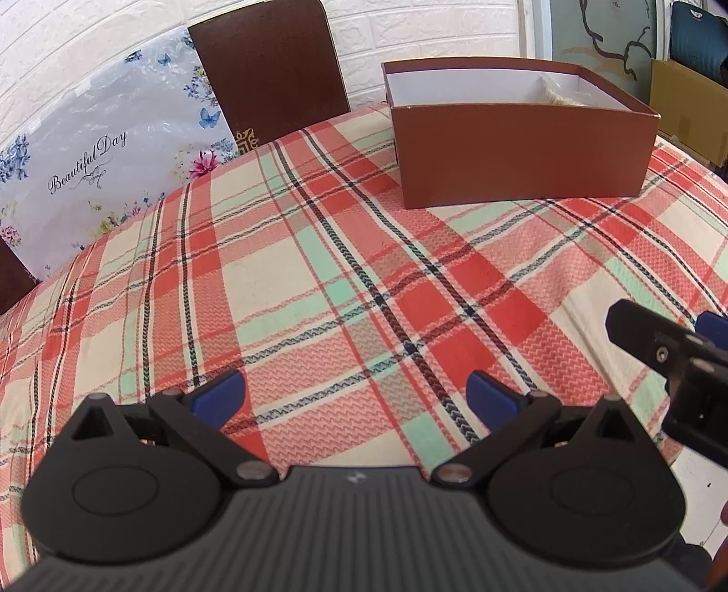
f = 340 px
Question: Figure out the depth difference between the floral plastic bag near (99, 160) and the closer open red-brown cardboard box near (518, 149)
Answer: Depth difference is 0.141 meters.

Question: Figure out the depth difference between the point at (189, 221) and the closer plaid-covered table near (318, 273)
Answer: Depth difference is 0.105 meters.

Question: Figure out the depth difference between the point at (348, 2) and the closer point at (167, 400)
Answer: Depth difference is 0.325 meters.

